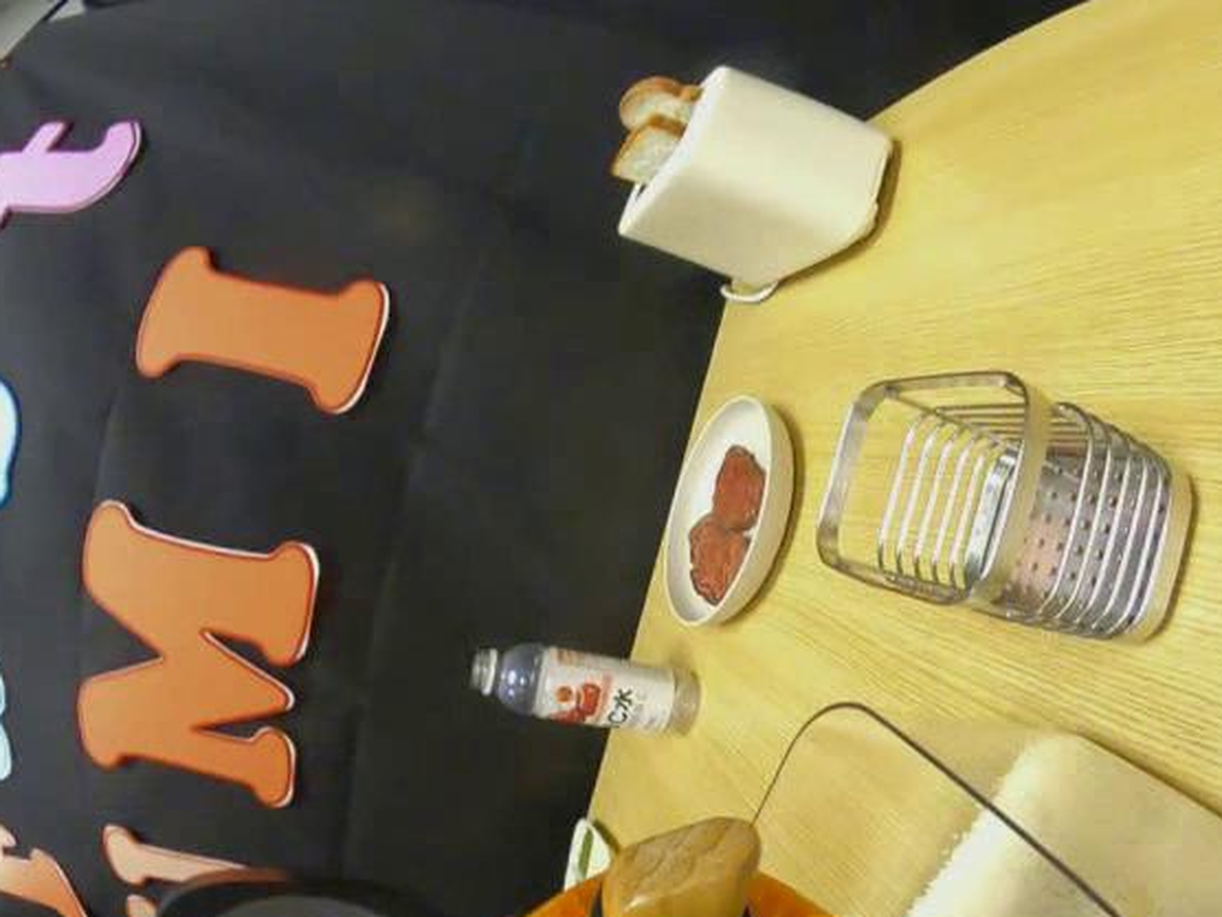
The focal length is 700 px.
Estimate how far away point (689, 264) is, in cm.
76.1
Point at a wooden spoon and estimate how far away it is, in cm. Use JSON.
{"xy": [680, 891], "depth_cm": 10.6}
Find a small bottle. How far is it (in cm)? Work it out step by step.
Location: (585, 689)
Edge pixels: (473, 670), (694, 707)
Span in the image = √((694 - 473)² + (707 - 670)²) = 224 px
Actual span ≈ 18.3 cm
Distance = focal length · actual span / span in the image = 700 · 18.3 / 224 = 57.2 cm
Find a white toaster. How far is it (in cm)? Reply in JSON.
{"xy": [754, 174], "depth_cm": 38.3}
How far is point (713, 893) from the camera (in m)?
0.107
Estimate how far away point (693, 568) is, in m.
0.629
